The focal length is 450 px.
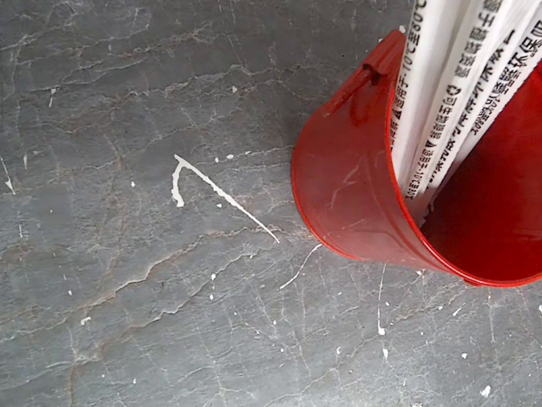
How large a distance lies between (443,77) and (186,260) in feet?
0.515

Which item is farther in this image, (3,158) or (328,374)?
(328,374)

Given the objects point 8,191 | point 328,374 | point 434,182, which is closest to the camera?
point 434,182

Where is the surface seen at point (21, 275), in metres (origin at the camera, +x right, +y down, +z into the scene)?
(-0.114, 0.032, 0.222)

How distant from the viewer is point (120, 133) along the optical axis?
0.234 metres

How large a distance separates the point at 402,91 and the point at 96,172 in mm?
157

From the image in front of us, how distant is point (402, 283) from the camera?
0.877 feet

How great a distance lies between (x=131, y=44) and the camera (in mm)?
238

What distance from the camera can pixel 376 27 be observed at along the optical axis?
271mm

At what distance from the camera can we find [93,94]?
233mm

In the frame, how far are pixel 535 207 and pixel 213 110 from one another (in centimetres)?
16.2

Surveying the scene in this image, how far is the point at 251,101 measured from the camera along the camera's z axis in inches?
9.87

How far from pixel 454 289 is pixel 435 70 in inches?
7.16

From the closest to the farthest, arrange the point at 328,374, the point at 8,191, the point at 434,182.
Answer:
the point at 434,182 → the point at 8,191 → the point at 328,374

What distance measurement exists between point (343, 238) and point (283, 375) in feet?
0.269

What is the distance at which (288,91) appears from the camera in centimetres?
25.6

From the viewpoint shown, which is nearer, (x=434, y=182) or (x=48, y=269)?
(x=434, y=182)

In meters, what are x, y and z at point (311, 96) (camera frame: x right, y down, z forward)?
(0.024, -0.057, 0.259)

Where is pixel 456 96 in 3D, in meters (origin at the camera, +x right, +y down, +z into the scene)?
(0.055, -0.029, 0.130)

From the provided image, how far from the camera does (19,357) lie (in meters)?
0.220

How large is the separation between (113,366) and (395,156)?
0.542 feet

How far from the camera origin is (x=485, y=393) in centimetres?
27.7
